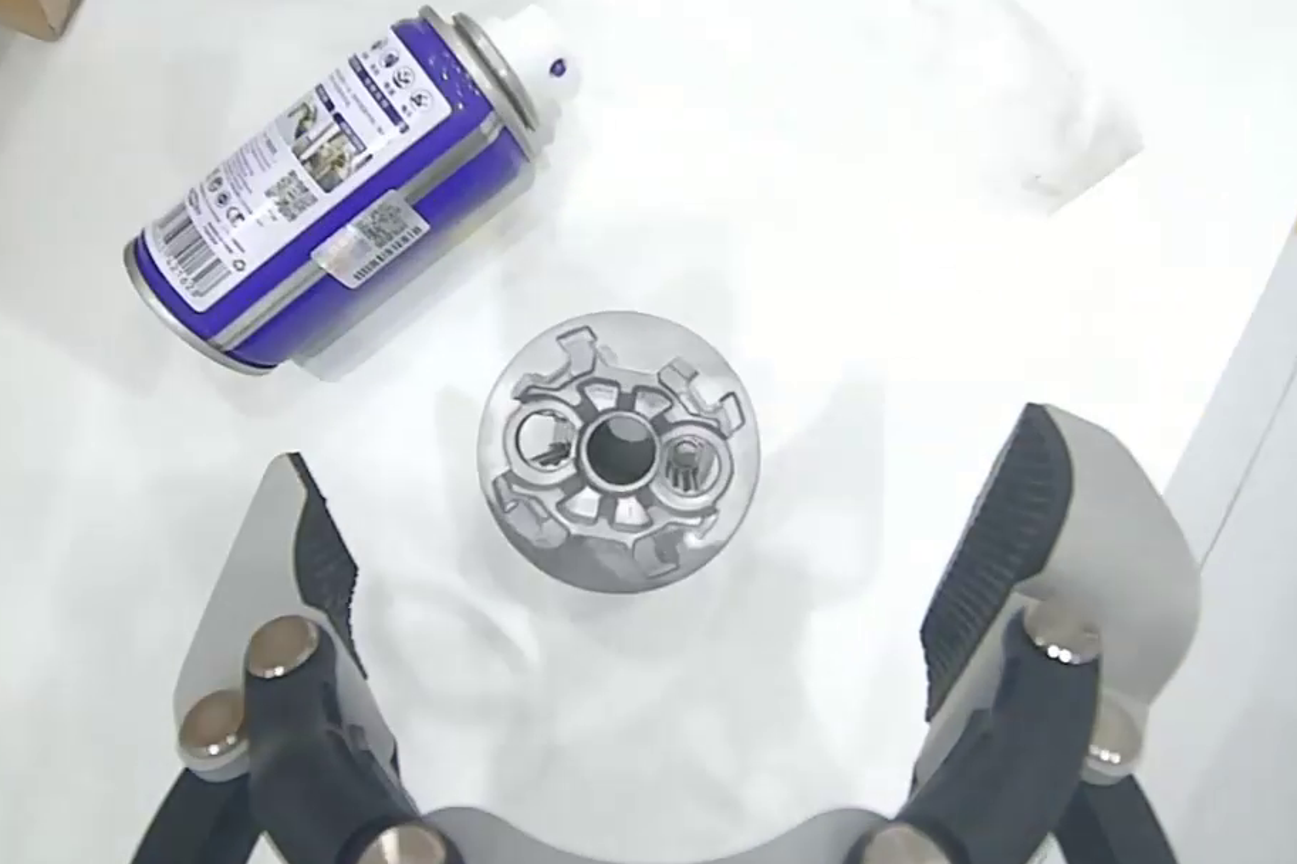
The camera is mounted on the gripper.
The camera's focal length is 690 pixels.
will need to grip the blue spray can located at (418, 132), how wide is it about 4.8 cm
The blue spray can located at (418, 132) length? about 11.9 cm
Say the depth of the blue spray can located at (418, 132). about 15.4 cm
